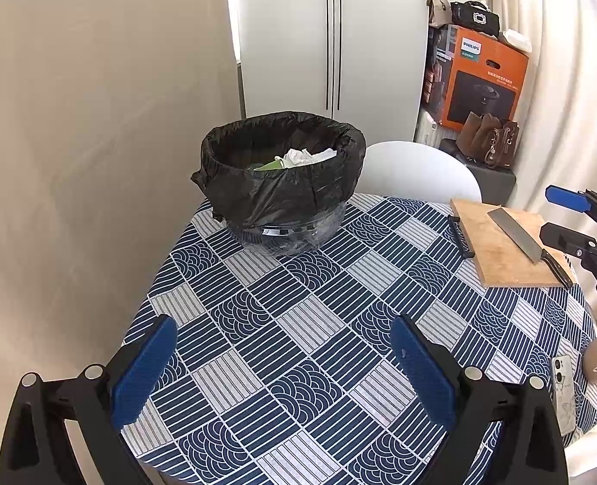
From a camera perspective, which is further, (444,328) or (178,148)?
(178,148)

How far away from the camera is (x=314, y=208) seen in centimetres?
36.3

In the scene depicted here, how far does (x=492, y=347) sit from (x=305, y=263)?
14.25 inches

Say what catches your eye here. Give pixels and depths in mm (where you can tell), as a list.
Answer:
- phone (563,393)
- wooden cutting board (502,255): 440 mm
- cleaver (520,233)
- white chair (416,173): 670 mm
- orange box (481,78): 821 mm
- green scrap (271,166)

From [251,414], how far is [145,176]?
0.64 meters

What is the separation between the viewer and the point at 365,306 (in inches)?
15.52

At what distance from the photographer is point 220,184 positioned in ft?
1.12

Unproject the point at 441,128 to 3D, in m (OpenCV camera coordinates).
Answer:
(0.726, -0.566, 1.109)

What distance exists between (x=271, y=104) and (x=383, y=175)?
95.8 centimetres

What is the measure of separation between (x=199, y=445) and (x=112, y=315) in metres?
0.43

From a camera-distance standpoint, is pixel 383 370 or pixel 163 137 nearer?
pixel 383 370

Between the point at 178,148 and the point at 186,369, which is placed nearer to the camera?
the point at 186,369

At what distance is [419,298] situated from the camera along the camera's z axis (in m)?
0.40

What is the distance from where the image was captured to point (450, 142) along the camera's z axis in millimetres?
1094

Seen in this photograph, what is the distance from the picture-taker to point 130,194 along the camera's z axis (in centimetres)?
56.9

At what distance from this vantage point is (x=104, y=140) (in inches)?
17.32

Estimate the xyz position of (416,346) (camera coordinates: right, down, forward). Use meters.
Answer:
(0.045, 0.039, 0.088)

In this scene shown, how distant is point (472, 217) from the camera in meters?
0.52
